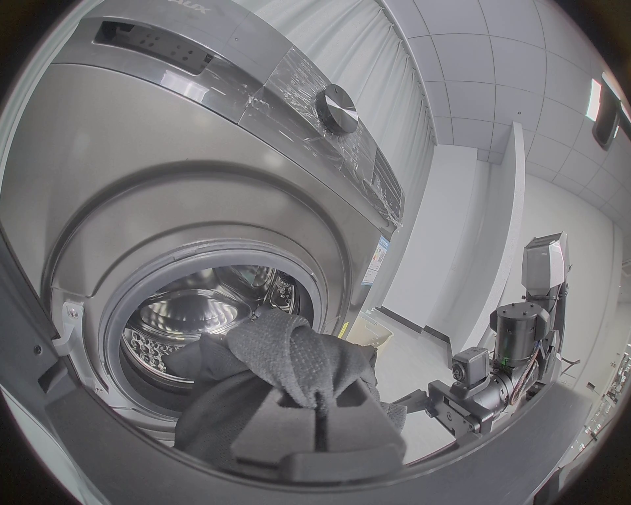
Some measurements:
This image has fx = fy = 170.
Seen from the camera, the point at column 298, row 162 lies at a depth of 6 in.
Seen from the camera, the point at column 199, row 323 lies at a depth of 18 in.
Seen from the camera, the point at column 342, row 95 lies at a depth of 6 in.
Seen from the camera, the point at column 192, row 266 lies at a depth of 5 in.
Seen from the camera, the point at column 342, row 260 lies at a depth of 11 in.
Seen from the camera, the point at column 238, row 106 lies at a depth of 4 in.
